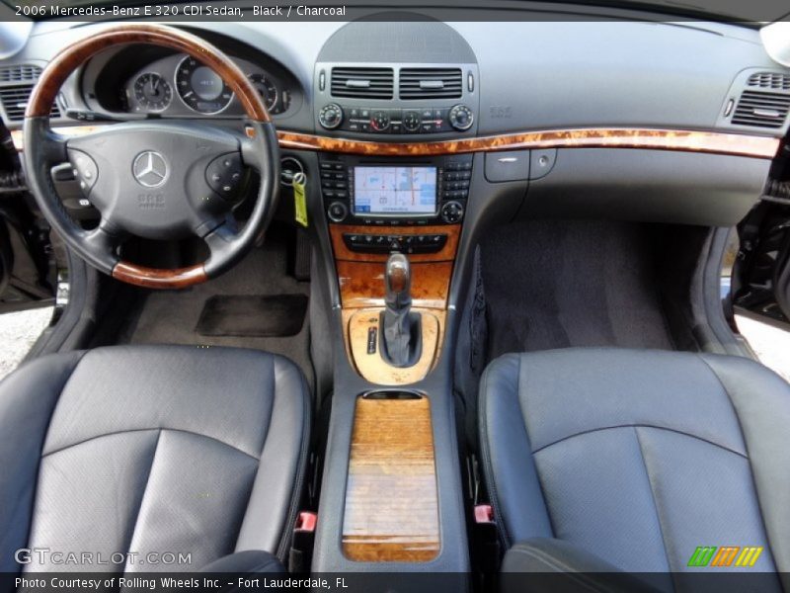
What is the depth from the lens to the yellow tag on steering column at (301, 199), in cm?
147.7
